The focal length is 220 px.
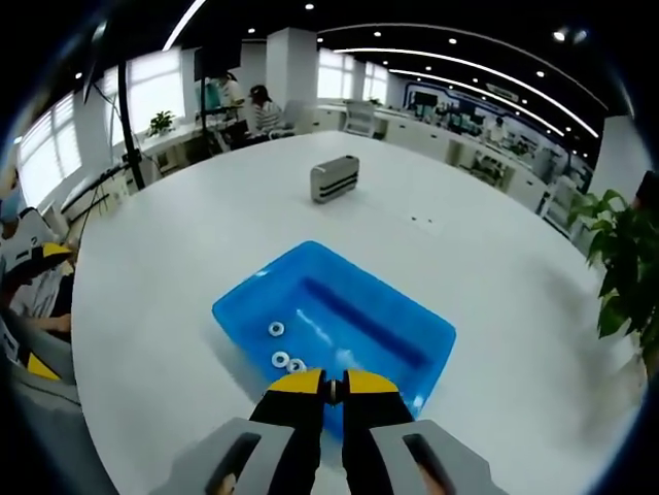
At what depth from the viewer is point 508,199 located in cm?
57.1

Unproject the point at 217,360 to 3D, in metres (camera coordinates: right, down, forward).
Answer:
(-0.108, 0.091, 0.170)

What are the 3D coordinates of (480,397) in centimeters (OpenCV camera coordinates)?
(14.9, 13.6, 15.1)

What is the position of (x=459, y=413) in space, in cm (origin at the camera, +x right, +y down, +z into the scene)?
(12.0, 14.1, 14.2)

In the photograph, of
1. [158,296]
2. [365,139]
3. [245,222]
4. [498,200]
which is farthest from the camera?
[365,139]

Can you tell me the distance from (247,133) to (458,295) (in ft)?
8.246

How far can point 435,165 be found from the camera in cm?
67.3

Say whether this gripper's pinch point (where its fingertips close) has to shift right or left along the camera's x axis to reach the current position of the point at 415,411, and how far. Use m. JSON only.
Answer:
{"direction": "right", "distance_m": 0.048}

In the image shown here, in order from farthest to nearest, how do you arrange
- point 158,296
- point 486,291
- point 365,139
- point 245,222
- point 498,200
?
1. point 365,139
2. point 498,200
3. point 245,222
4. point 486,291
5. point 158,296

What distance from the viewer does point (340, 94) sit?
178.90 inches

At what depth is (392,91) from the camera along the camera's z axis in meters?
5.043

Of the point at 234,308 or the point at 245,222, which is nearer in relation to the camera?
the point at 234,308

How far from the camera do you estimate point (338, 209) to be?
1.216ft

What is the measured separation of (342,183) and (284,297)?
0.851 ft

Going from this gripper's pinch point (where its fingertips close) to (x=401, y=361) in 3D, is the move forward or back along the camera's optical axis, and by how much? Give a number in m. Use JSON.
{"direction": "forward", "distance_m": 0.057}

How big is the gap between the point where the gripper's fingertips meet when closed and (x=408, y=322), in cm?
8.2

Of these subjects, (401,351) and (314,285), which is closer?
(401,351)

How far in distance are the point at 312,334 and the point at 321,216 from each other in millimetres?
211

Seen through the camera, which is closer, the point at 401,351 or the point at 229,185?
the point at 401,351

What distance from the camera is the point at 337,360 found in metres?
0.182

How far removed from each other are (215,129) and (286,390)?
2.220 m

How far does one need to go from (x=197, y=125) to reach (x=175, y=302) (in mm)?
2406

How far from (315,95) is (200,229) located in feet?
17.446

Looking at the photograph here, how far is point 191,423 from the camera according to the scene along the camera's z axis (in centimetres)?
11.9

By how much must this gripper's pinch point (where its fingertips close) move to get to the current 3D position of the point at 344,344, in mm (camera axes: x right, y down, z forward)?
(7, 15, 68)

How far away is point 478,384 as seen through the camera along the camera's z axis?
162 millimetres

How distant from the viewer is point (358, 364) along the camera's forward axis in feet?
0.591
